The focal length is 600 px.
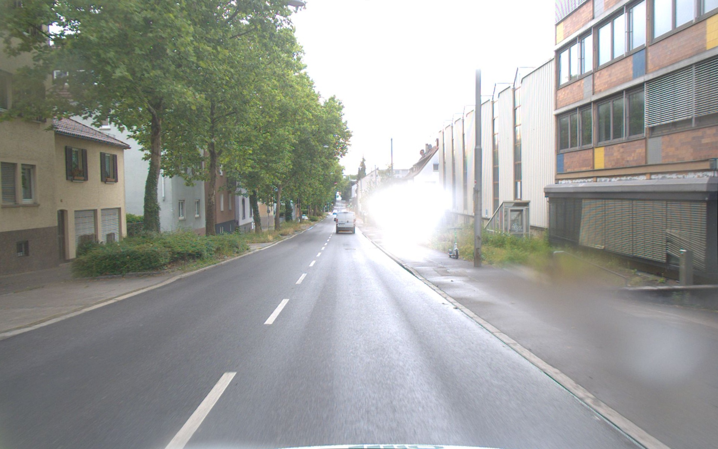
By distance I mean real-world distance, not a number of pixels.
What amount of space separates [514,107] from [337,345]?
120 feet

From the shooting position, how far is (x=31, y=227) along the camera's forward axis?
22044 millimetres

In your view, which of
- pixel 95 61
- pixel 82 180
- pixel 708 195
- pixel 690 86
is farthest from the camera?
pixel 82 180

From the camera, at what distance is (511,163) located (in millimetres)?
42247

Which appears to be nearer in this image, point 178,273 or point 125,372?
point 125,372

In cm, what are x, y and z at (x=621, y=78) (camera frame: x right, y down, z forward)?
(1081, -569, 2542)

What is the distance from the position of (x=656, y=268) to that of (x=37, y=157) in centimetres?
2365

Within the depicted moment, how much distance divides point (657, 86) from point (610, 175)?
16.6ft

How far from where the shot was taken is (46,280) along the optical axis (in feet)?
61.4

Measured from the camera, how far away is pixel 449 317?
997 centimetres

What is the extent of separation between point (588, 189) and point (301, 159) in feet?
127

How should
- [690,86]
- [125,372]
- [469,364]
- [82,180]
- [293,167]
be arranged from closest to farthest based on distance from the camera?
[125,372], [469,364], [690,86], [82,180], [293,167]

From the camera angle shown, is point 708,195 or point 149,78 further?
point 708,195

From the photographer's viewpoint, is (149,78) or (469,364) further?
(149,78)

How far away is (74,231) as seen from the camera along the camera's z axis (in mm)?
26377

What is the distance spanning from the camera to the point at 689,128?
20625 millimetres

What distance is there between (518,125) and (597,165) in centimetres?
1317

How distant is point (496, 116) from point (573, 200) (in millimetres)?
17871

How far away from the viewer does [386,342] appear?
7.83m

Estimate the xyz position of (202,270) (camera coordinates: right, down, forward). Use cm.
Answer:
(-500, 145, 1860)

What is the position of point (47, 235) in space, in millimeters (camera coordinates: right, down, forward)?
(-12211, 527, 23241)

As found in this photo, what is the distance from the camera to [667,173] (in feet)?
72.8

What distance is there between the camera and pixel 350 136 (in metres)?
71.5
